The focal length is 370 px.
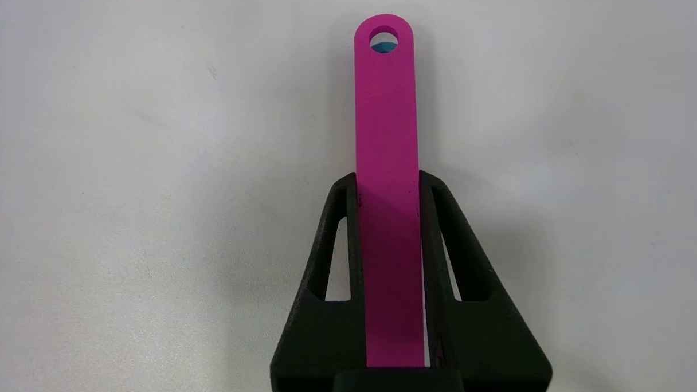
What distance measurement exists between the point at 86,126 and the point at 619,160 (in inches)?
7.39

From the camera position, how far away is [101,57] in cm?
12.9

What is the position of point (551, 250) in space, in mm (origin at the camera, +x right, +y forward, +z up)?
(72, 129, -19)

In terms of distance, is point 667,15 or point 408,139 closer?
point 408,139

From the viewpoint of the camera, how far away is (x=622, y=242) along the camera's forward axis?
131 millimetres

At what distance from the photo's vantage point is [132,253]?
121mm

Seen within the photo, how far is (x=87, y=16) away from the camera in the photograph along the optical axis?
131 mm

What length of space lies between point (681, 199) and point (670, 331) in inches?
1.89

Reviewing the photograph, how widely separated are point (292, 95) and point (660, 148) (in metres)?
0.137

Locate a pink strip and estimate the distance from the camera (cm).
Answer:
[387, 165], 11.6 cm

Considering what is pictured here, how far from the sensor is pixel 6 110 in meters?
0.125

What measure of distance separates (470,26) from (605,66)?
0.054 m

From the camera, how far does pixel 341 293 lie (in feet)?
0.408

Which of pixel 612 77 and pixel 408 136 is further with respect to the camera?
pixel 612 77

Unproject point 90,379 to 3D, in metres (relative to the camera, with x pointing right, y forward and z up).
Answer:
(-0.080, 0.115, -0.057)

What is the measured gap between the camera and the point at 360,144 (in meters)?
0.117

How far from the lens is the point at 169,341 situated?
11.8 centimetres
